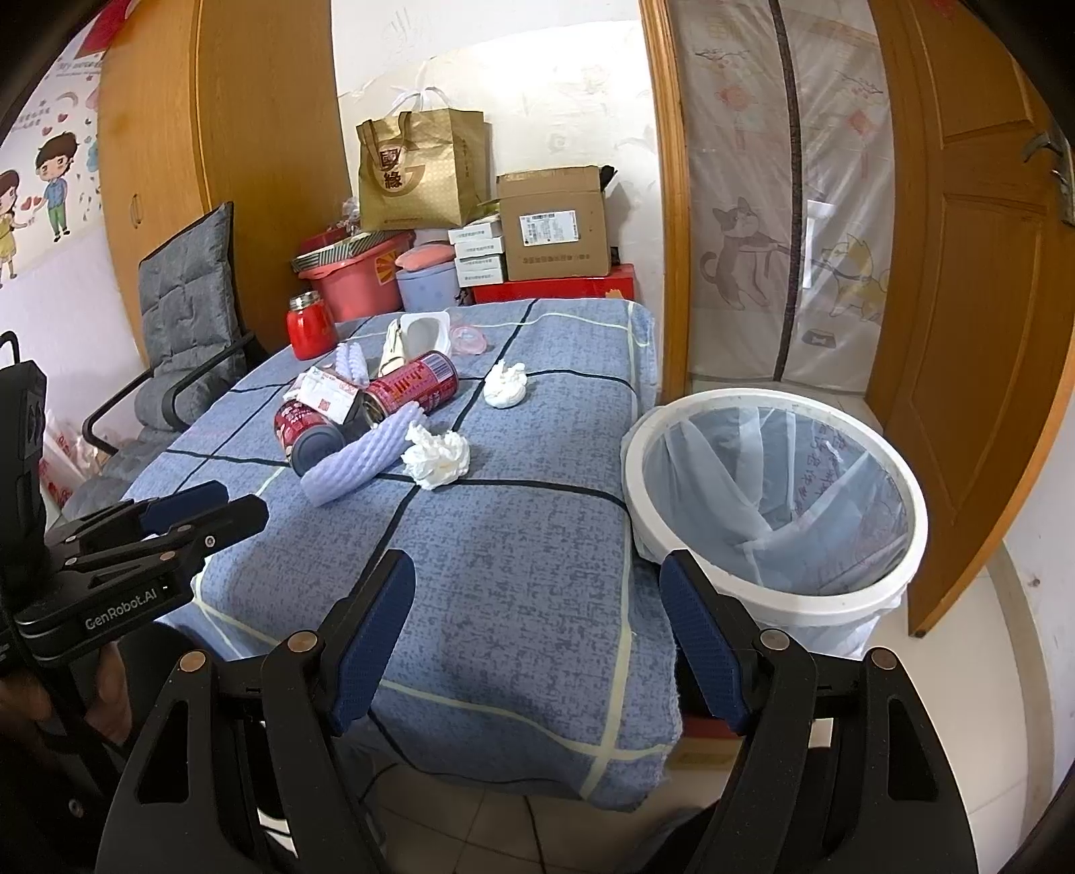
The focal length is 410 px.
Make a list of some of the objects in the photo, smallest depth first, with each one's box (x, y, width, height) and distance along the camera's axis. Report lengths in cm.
1. white plastic container: [623, 387, 304, 271]; 16.3 cm
2. crumpled white tissue: [401, 423, 69, 67]; 27.3 cm
3. red beverage can: [274, 399, 72, 78]; 29.6 cm
4. crumpled white tissue: [482, 360, 45, 49]; 36.0 cm
5. red beverage can: [362, 351, 97, 74]; 36.6 cm
6. white trash can: [622, 387, 305, 271]; 36.8 cm
7. red jar: [286, 290, 53, 70]; 57.7 cm
8. cardboard box: [498, 166, 113, 114]; 83.8 cm
9. cardboard box: [448, 215, 55, 30]; 86.2 cm
10. cardboard box: [455, 237, 49, 22]; 90.0 cm
11. cardboard box: [474, 264, 162, 39]; 90.1 cm
12. pink plastic bucket: [298, 231, 116, 91]; 94.2 cm
13. cardboard box: [455, 254, 51, 34]; 95.1 cm

